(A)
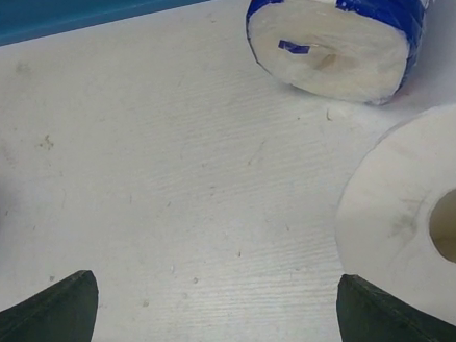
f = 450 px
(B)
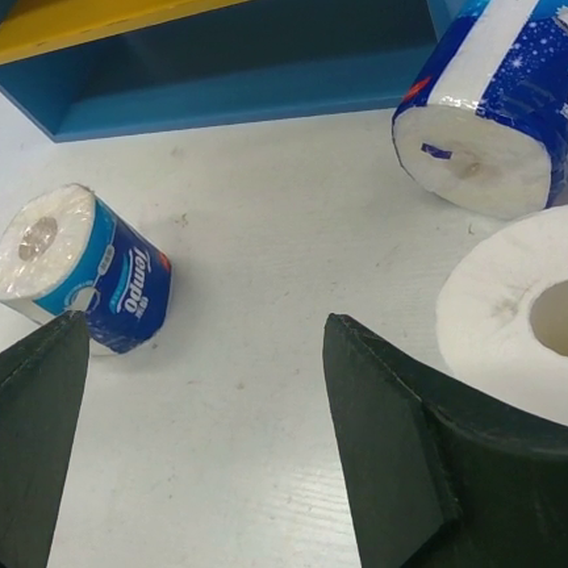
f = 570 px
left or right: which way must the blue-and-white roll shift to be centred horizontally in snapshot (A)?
Left
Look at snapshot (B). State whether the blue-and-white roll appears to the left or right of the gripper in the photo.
Left
